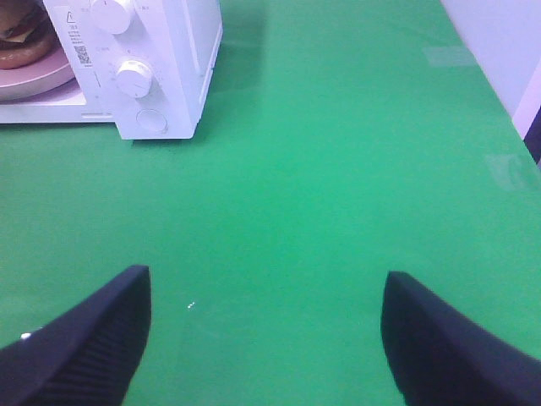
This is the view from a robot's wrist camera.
Question: In order to align with the round button located at 112,16, should the arm translate left or right?
Answer: left

